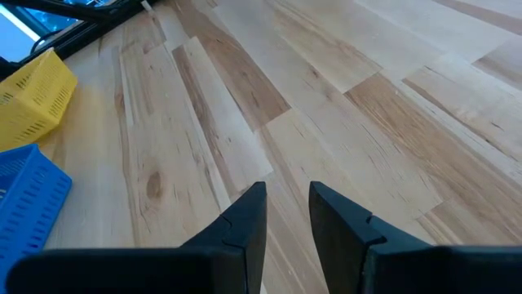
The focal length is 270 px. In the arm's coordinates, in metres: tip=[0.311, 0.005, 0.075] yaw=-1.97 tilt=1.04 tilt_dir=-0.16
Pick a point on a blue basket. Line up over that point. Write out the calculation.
Blue basket: at (35, 184)
Spot straight below the gripper: (330, 249)
Gap right in the image ≈ -0.275 m
Gap up in the image ≈ 0.075 m
Image right, in the arm's axes = (cos(yaw), sin(yaw)) = (cos(-1.97), sin(-1.97)) = (-0.389, -0.921)
Image up, in the arm's axes = (-sin(yaw), cos(yaw)) = (0.921, -0.389)
Move = gap right * image right + gap up * image up = -0.275 * (-0.389, -0.921) + 0.075 * (0.921, -0.389) = (0.176, 0.224) m
Target = tip + move = (0.311, 0.005) + (0.176, 0.224) = (0.487, 0.229) m
Length of the move = sqrt(0.176^2 + 0.224^2) = 0.285 m
Lined up before moving (within 0.02 m)? 0.285 >= 0.02, so no
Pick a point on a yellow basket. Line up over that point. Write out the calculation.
Yellow basket: at (37, 89)
Spot straight below the gripper: (330, 249)
Gap right in the image ≈ -0.353 m
Gap up in the image ≈ 0.224 m
Image right, in the arm's axes = (cos(yaw), sin(yaw)) = (cos(-1.97), sin(-1.97)) = (-0.389, -0.921)
Image up, in the arm's axes = (-sin(yaw), cos(yaw)) = (0.921, -0.389)
Move = gap right * image right + gap up * image up = -0.353 * (-0.389, -0.921) + 0.224 * (0.921, -0.389) = (0.344, 0.238) m
Target = tip + move = (0.311, 0.005) + (0.344, 0.238) = (0.655, 0.243) m
Length of the move = sqrt(0.344^2 + 0.238^2) = 0.418 m
Lined up before moving (within 0.02 m)? 0.418 >= 0.02, so no
